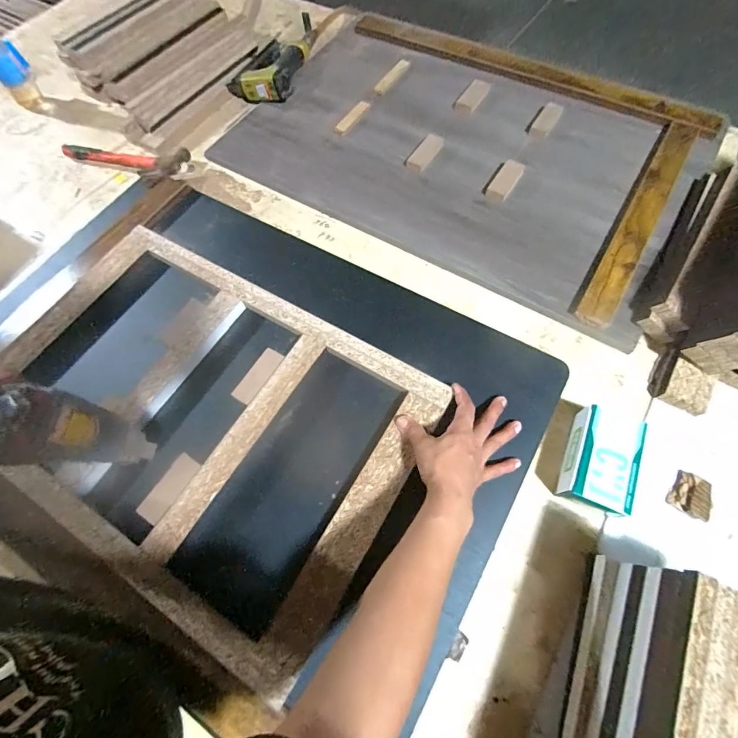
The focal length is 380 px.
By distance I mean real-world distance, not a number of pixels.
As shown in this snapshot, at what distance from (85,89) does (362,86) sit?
0.590m

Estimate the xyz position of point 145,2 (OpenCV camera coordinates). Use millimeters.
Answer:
(-473, -776, 804)

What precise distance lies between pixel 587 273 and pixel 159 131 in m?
0.810

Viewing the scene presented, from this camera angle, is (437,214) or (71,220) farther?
(71,220)

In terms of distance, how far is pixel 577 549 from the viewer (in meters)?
0.419

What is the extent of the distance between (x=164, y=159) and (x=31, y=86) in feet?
1.351

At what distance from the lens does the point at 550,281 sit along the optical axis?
1.817 ft

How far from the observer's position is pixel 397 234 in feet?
1.996

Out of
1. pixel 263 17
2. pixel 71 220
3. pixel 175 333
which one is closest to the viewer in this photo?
pixel 175 333

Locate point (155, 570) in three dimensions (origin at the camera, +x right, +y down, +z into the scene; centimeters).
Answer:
(-23.3, 22.0, 41.2)

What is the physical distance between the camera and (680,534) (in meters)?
0.417

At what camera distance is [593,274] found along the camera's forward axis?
54.3cm

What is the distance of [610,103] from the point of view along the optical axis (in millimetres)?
705

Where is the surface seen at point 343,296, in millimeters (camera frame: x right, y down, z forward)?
(-39, -113, 585)

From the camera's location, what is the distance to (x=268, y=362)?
50.7cm

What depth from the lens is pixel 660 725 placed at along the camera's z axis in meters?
0.267

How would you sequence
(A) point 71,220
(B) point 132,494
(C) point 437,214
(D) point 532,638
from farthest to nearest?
1. (A) point 71,220
2. (C) point 437,214
3. (B) point 132,494
4. (D) point 532,638

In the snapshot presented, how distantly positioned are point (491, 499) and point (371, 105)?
28.83 inches

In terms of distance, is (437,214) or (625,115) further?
(625,115)

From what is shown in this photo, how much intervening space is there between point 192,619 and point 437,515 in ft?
0.920

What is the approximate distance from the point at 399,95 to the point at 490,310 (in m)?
0.498

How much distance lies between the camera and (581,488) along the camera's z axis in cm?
40.5

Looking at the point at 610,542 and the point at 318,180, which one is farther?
the point at 318,180
